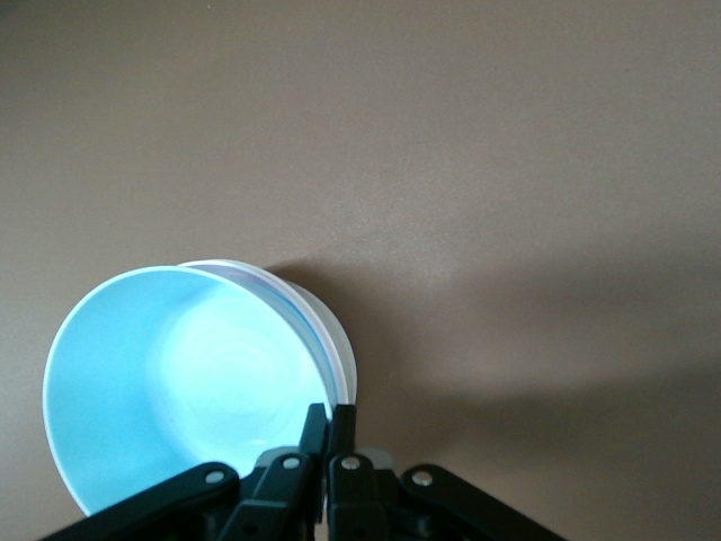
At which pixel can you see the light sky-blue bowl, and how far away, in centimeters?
(185, 379), 20.3 centimeters

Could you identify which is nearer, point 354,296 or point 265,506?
point 265,506

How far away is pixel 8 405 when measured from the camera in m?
0.29

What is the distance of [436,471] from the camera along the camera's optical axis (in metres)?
0.11

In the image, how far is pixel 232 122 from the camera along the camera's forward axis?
236 mm

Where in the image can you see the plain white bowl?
[338,351]

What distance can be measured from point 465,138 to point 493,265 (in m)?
0.06

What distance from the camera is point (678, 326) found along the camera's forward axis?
0.18 meters

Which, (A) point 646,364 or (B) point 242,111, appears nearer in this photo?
(A) point 646,364

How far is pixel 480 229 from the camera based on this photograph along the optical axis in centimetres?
19.9

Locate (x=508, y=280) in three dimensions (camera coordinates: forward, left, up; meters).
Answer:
(0.196, -0.065, -0.004)

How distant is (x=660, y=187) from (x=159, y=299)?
0.703ft

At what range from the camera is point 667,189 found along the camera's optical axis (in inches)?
6.96

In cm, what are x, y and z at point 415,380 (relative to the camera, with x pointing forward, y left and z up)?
(21.0, -2.5, -5.2)

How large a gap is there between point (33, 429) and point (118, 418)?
15.7 centimetres

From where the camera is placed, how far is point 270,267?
0.23 metres

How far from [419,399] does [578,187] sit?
0.393ft

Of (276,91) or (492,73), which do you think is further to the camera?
(276,91)

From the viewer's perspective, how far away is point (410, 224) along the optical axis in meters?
0.21
